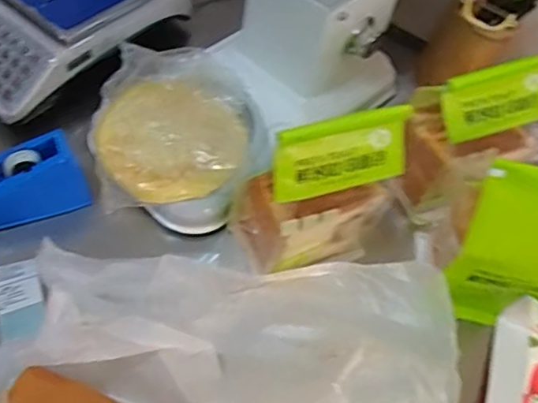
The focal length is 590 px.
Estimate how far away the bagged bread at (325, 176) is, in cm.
60.5
